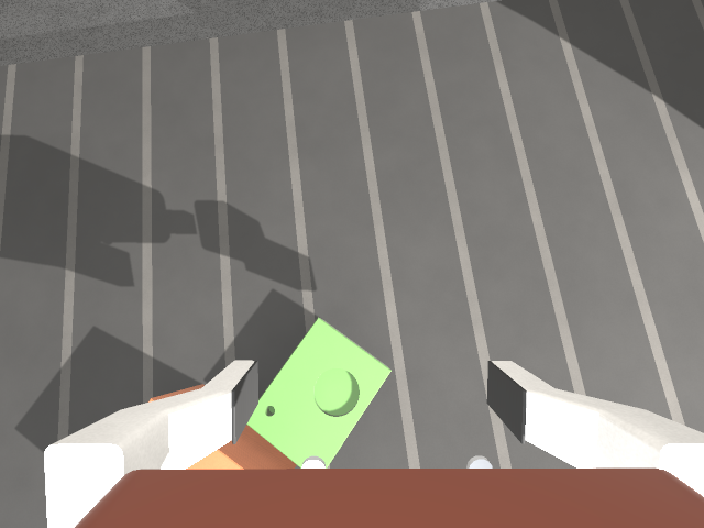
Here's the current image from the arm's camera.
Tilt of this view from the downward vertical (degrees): 12
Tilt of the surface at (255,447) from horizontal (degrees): 90
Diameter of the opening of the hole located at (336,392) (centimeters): 2.6
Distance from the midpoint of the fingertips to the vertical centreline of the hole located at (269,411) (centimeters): 5.9
